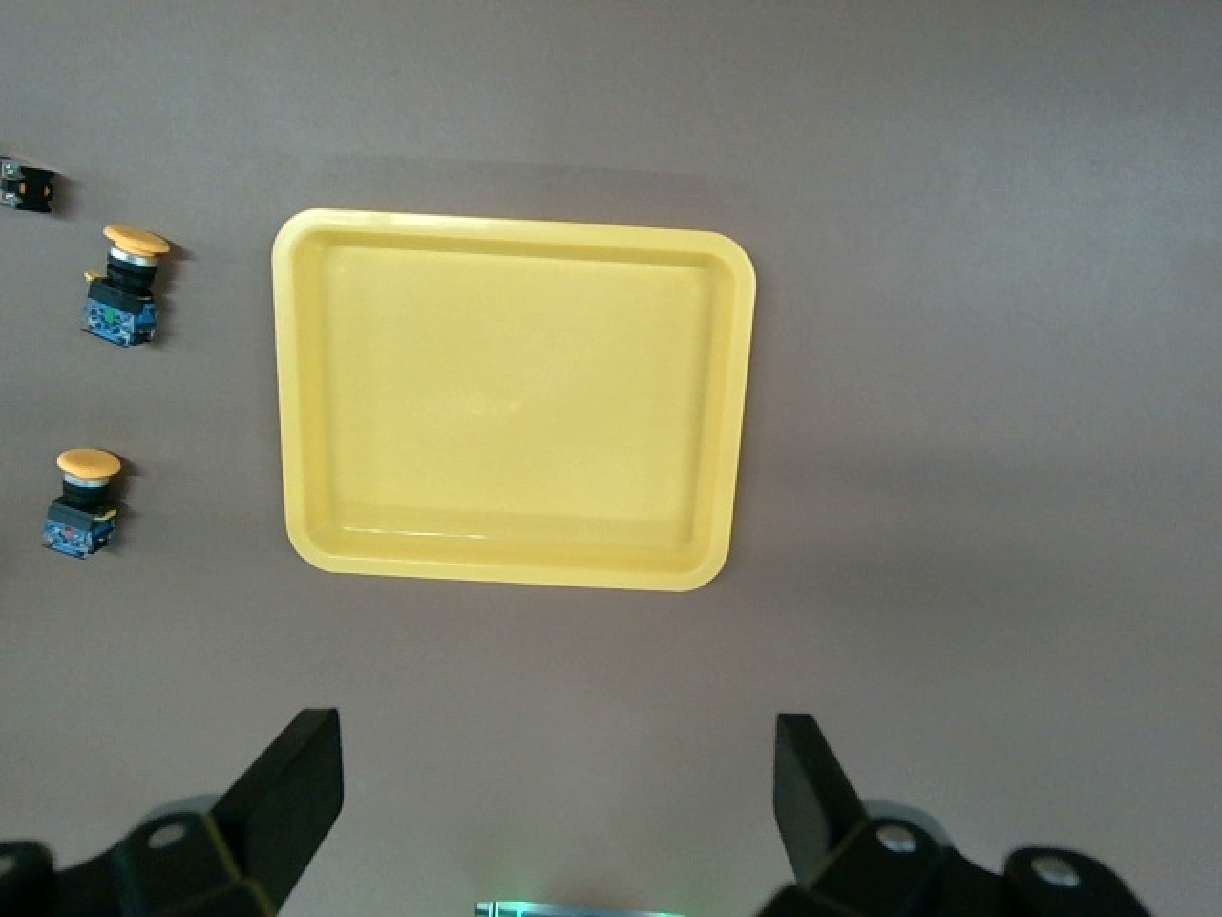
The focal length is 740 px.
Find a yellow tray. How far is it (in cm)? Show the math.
Location: (516, 228)
Edge pixels: (279, 388), (743, 414)
Span in pixels = sqrt((743 - 279)^2 + (414 - 388)^2) = 465 px
True span: about 33.4 cm
Depth = focal length * true span / span in pixels = 740 * 33.4 / 465 = 53.2 cm
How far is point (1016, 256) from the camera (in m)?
0.53
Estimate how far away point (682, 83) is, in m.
0.50
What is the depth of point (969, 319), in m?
0.54
